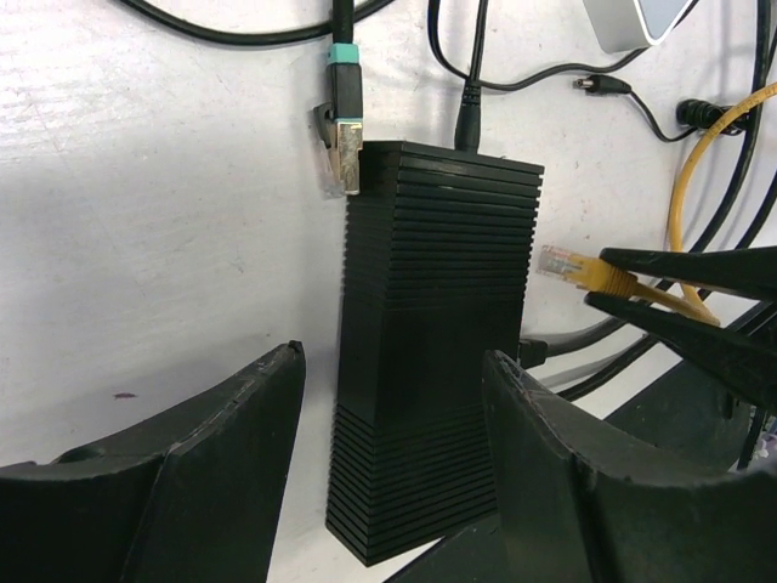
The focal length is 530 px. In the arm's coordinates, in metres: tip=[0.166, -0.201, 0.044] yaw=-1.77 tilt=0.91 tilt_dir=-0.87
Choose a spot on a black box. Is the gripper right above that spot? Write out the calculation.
Black box: pixel (442, 213)
Spot straight below the gripper: (324, 328)
Error right in the image: about 0.029 m
Error up in the image: about 0.039 m
Image right, in the arm's axes = (cos(yaw), sin(yaw)) = (cos(-1.77), sin(-1.77)) = (-0.198, -0.980)
Image up, in the arm's axes = (-sin(yaw), cos(yaw)) = (0.980, -0.198)
Move = error right * image right + error up * image up = 0.029 * (-0.198, -0.980) + 0.039 * (0.980, -0.198) = (0.032, -0.036) m
New position = tip + move = (0.166, -0.201) + (0.032, -0.036) = (0.198, -0.237) m
Distance to move = sqrt(0.032^2 + (-0.036)^2) = 0.048 m
Lined up (within 0.02 m)? 0.048 >= 0.02, so no
